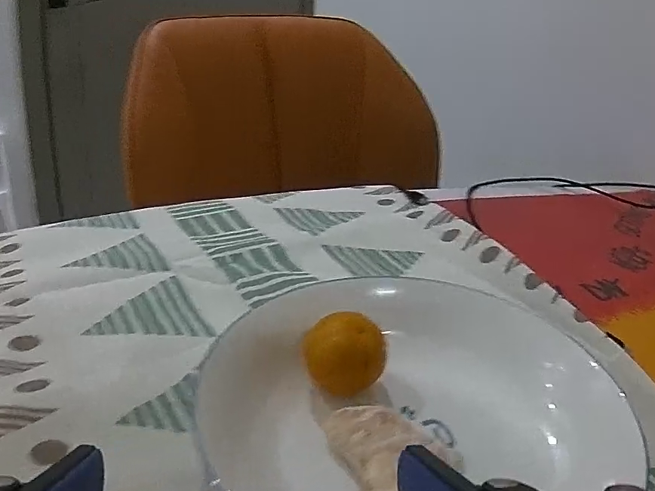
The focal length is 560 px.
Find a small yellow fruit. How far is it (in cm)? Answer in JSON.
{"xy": [344, 345], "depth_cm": 26.8}
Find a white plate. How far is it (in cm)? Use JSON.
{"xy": [508, 390], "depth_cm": 27.7}
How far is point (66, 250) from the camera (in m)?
0.412
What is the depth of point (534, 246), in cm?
46.7
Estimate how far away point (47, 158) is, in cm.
152.3
